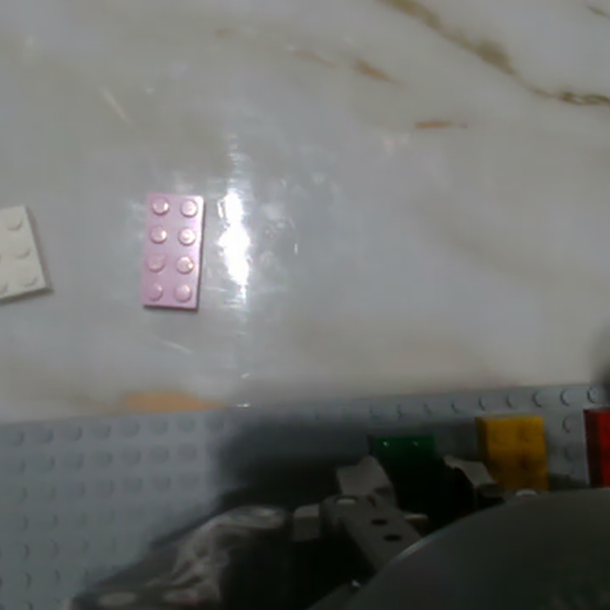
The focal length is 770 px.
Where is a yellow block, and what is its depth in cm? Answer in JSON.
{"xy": [510, 434], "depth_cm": 21.6}
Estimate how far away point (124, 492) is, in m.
0.217
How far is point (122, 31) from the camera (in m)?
0.225
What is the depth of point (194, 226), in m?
0.217
